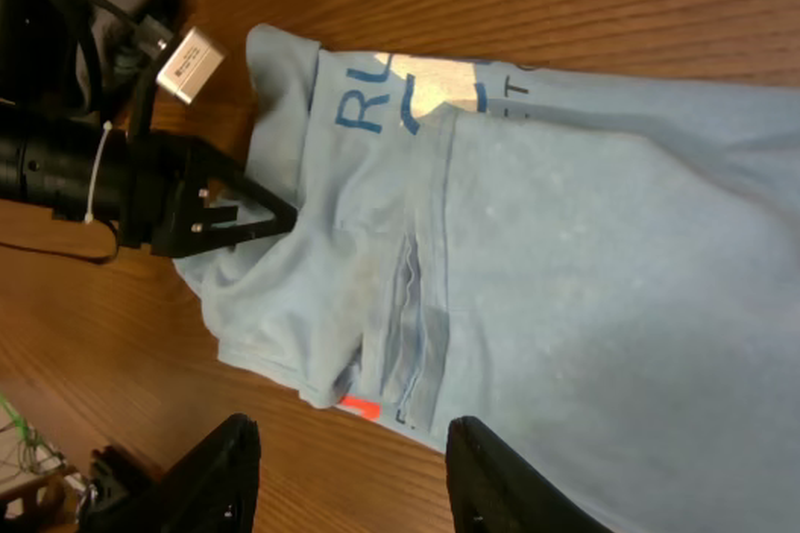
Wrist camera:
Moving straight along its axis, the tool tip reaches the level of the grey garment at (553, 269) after 16.1 centimeters.
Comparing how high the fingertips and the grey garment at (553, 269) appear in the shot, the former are lower.
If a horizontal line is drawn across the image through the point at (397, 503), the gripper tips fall above it.
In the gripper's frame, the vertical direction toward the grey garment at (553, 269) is down.
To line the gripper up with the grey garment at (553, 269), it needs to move 10.5 centimeters right.
